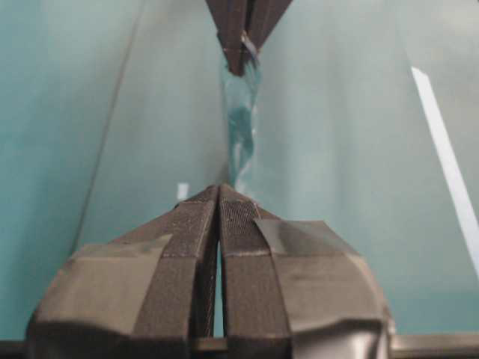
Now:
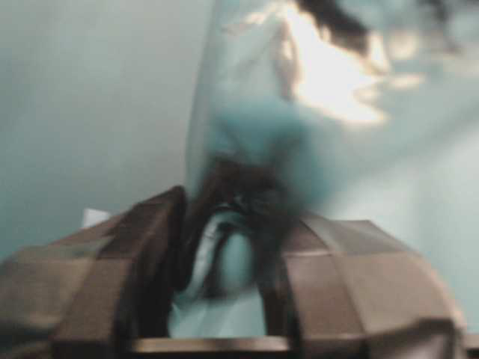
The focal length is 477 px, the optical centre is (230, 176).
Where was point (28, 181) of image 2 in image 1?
[145, 192]
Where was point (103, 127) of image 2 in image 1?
[174, 164]
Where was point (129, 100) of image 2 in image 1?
[184, 150]
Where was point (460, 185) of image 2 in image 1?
[357, 164]
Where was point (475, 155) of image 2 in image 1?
[366, 148]
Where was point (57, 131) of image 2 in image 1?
[153, 169]
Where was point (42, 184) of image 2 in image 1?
[151, 192]
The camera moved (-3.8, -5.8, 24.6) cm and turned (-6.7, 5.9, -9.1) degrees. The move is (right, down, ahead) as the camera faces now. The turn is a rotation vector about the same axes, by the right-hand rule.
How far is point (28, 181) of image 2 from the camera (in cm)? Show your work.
In image 1: (145, 192)
Lens distortion: small
Corrected for the turn = (145, 192) rotated by (6.7, -5.9, 9.1) degrees = (96, 118)
Disparity in x = 96 − 28 = 68 px
Pixels from centre = 96 − 230 = -134 px
Depth = (focal length × move right − pixels from centre × move ahead) / disparity = (477 × (-3.8) − (-134) × 24.6) / 68 = (-1812.6 − (-3296.4)) / 68 = 1483.8 / 68 = 21.8 cm
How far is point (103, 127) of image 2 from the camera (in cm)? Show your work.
In image 1: (174, 164)
Lens distortion: small
Corrected for the turn = (174, 164) rotated by (6.7, -5.9, 9.1) degrees = (130, 94)
Disparity in y = 94 − 127 = -33 px
Pixels from centre = 94 − 176 = -82 px
Depth = (focal length × move down − pixels from centre × move ahead) / disparity = (477 × (-5.8) − (-82) × 24.6) / (-33) = (-2766.6 − (-2017.2)) / (-33) = -749.4 / (-33) = 22.7 cm
